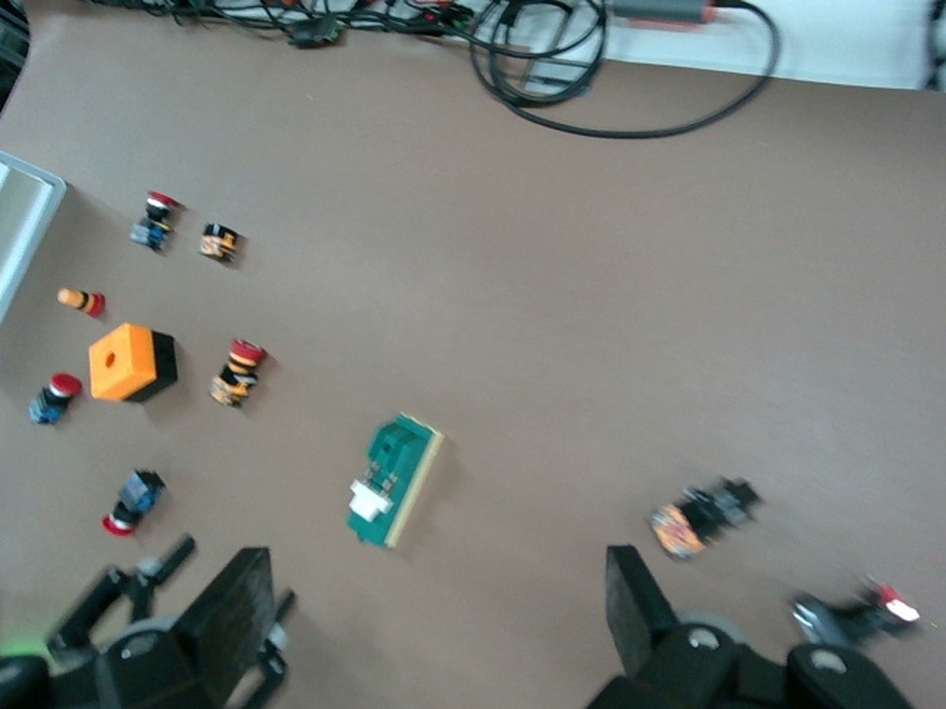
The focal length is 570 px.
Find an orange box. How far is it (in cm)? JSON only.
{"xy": [133, 362], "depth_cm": 69.7}
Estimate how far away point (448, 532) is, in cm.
53.4
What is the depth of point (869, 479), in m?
0.40
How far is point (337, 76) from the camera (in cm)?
73.8
